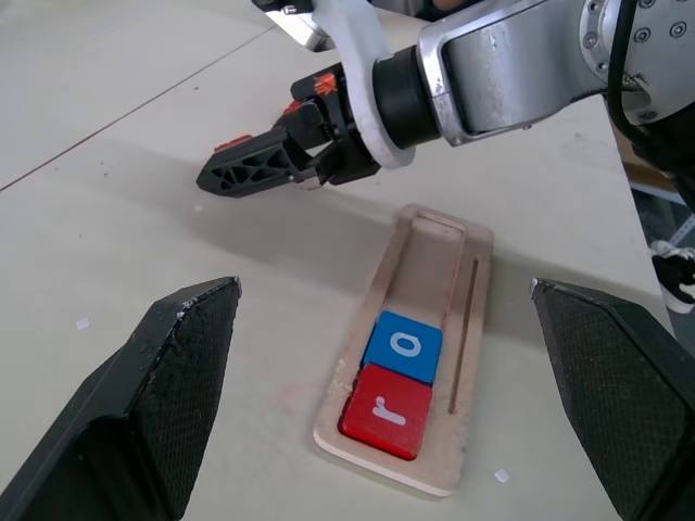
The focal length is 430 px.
Prompt: Set the gripper width for the wooden tray near column 430, row 314: how wide is it? In mm, please. Roughly is fine.
Response: about 61 millimetres

Prompt: Where along the depth axis is the wooden tray near column 430, row 314, counting from the camera? In mm, please. Roughly is fine.
Response: about 219 millimetres

